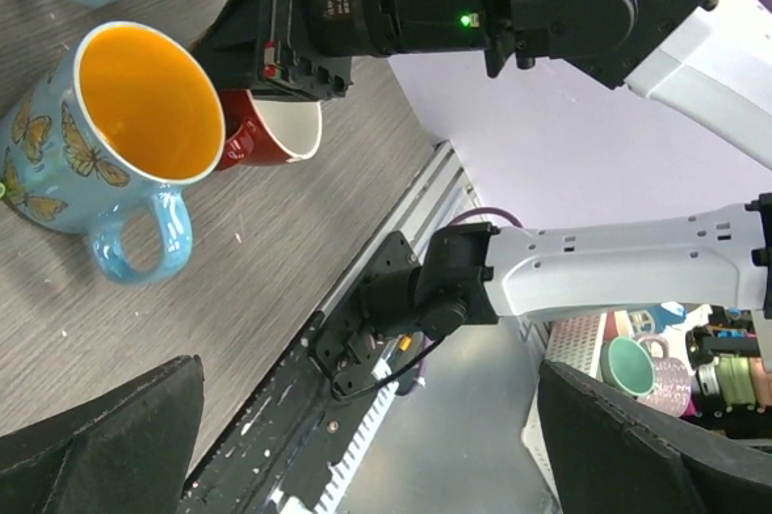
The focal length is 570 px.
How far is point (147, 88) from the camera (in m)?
0.32
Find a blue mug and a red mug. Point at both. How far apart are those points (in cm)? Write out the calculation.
Blue mug: at (143, 127), depth ≈ 34.2 cm
Red mug: at (260, 140), depth ≈ 37.0 cm
Offset across the image ≈ 6.5 cm
Depth offset = 37.0 - 34.2 = 2.8 cm
Distance = √(offset across the image² + depth offset²) = √(6.5² + 2.8²) = 7.1 cm
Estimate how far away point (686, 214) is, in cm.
69.7
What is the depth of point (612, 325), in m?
0.87
